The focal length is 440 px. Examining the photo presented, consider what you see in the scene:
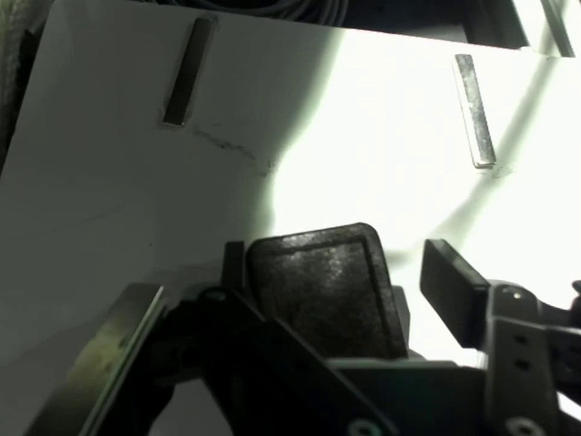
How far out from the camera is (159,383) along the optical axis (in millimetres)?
113

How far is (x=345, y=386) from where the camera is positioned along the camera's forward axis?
0.079m

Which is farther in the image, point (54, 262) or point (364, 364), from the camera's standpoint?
point (54, 262)

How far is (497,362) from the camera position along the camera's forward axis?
92 mm

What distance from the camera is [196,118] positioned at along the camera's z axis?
8.03 inches

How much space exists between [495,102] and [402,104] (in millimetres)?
46

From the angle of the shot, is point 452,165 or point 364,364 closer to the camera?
point 364,364

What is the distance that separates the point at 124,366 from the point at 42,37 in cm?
19.0

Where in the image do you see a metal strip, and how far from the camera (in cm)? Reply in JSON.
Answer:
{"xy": [187, 73], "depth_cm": 21.0}

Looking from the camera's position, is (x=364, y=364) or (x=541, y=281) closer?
(x=364, y=364)

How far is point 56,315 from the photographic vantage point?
0.172m

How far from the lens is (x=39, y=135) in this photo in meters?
0.194

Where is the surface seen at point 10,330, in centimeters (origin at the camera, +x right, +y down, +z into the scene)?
(-11.1, 4.5, 16.9)

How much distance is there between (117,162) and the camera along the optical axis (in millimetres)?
194

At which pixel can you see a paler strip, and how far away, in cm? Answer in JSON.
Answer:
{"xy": [474, 111], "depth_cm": 21.8}

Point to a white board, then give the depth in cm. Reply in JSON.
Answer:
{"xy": [97, 181], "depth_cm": 19.1}

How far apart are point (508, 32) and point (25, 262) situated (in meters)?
0.277

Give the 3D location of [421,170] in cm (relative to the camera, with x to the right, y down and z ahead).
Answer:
(5.9, -2.2, 20.7)

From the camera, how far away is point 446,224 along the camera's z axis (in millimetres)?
201
